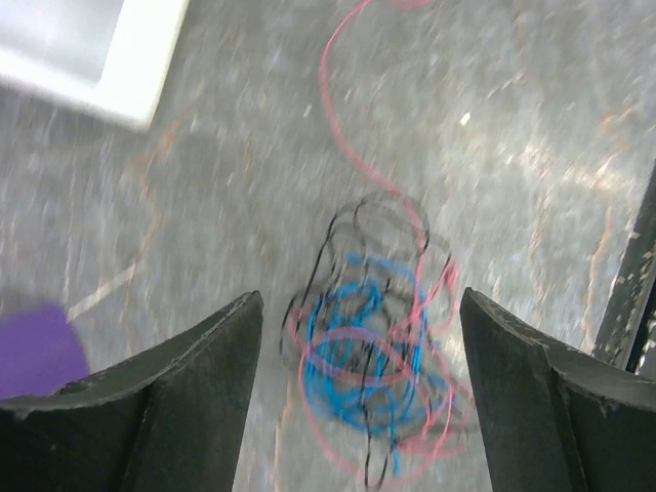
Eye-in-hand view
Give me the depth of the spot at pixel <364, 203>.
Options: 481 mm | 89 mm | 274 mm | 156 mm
274 mm
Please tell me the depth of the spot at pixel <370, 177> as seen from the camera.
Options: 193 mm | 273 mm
273 mm
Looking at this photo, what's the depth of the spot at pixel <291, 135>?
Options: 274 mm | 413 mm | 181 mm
274 mm
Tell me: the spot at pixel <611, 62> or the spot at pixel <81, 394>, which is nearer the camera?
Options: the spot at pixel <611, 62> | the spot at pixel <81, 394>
the spot at pixel <81, 394>
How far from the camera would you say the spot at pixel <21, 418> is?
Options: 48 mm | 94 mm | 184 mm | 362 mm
48 mm
